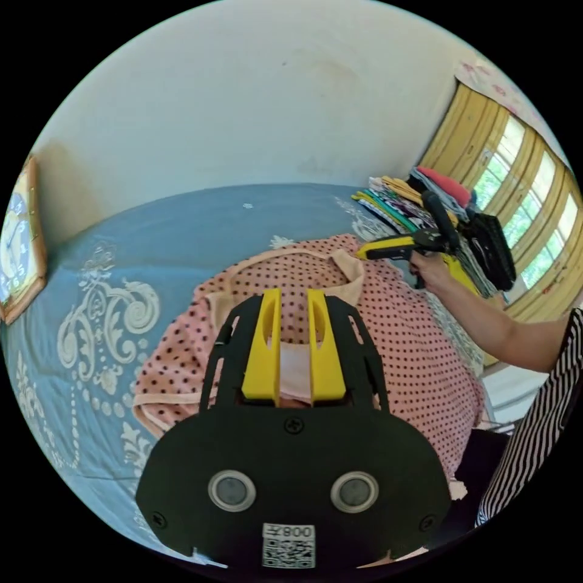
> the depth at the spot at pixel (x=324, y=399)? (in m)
0.061 m.
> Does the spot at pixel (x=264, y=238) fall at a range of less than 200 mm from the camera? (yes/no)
No.
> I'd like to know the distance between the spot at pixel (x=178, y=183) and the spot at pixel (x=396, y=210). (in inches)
27.6 in.
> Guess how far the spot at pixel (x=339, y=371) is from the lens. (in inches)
2.7 in.
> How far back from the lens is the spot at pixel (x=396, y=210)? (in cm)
50.8 cm.
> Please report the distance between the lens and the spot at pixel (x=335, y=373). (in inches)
2.7 in.
